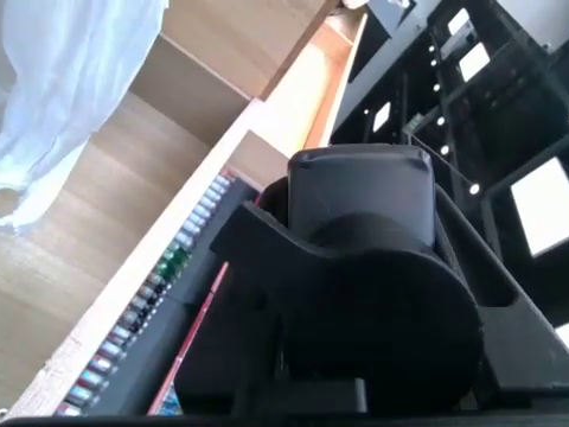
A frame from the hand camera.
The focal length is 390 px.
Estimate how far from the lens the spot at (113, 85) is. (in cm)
about 41.1 cm

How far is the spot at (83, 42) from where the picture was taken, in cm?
about 38.1 cm

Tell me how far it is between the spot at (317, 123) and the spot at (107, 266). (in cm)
about 74.8 cm

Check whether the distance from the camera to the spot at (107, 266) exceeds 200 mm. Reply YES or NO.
YES

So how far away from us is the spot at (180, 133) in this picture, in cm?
about 81.3 cm

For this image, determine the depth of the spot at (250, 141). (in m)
about 0.838 m

